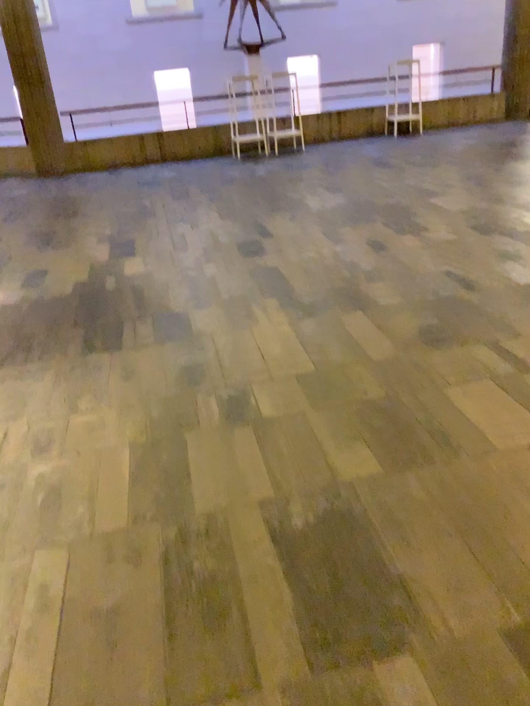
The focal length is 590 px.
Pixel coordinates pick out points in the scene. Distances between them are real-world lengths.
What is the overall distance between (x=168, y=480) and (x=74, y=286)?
89.0 inches

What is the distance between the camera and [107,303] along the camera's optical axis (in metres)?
3.54

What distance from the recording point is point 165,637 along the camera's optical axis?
1.40 meters

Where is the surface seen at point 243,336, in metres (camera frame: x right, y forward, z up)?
(-0.11, 2.99, 0.05)

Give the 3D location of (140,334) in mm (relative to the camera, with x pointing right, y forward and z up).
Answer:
(-650, 3100, 61)

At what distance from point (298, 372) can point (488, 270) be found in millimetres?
1737

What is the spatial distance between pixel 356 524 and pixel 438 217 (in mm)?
3459

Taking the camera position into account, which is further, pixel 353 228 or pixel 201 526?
pixel 353 228

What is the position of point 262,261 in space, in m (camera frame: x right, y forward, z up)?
(-0.01, 4.11, 0.58)

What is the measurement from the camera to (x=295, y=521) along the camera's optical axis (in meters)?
1.72

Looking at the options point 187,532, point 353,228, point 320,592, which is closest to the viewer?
point 320,592

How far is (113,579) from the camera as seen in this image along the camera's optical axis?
1579mm

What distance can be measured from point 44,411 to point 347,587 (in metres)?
1.51

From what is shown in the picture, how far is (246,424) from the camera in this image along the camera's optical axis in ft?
7.34

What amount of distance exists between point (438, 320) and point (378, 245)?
4.39 ft

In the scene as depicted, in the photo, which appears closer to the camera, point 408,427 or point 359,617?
point 359,617

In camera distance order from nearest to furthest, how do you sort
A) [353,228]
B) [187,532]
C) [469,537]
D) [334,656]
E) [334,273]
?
[334,656] < [469,537] < [187,532] < [334,273] < [353,228]

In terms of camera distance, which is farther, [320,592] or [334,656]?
[320,592]

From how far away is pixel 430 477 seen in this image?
1841mm

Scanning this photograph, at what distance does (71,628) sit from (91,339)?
184 centimetres

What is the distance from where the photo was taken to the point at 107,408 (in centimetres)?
242

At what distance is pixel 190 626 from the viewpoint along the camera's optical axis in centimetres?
141

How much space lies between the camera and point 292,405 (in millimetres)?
2328
